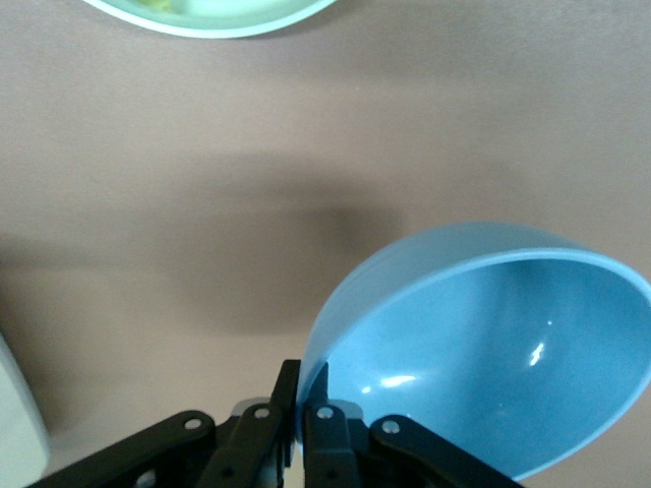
(1) The blue bowl @ 488,356 — depth, in millimetres? Format: JSON
Solution: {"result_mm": 190}
(2) How much further from the camera does the surface at 45,163 appear to be than the surface at 375,440, in millimetres? Format: JSON
Solution: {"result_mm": 110}
(3) Is the gap between the camera and the surface at 145,82 smaller than 400mm? Format: JSON
Solution: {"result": true}
(4) If you measured from the camera, would the surface at 262,468 or the surface at 406,57 be closer? Format: JSON
Solution: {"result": "surface at 262,468"}
